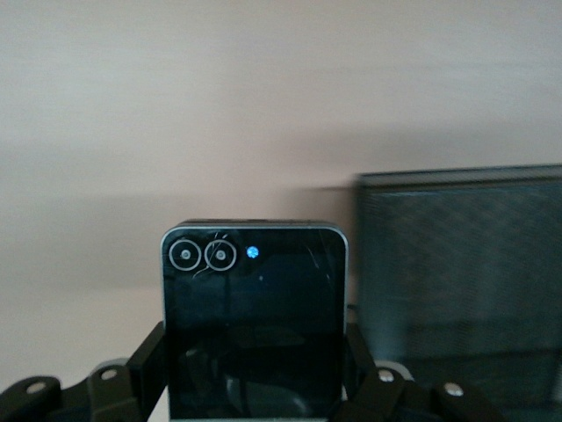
### distance camera the surface at (x=533, y=73)
Somewhere near 11.4 inches.

### Relative to the camera, is the surface at (x=266, y=13) nearer than the surface at (x=375, y=374)?
nope

### Estimate depth: the surface at (x=45, y=30).
Approximately 10.3 inches.

### Figure out whether the surface at (x=522, y=163) or the surface at (x=327, y=305) is nearer the camera.
The surface at (x=327, y=305) is closer.

### Compute the depth of the surface at (x=168, y=92) in camera coordinates.
Looks like 11.0 inches.

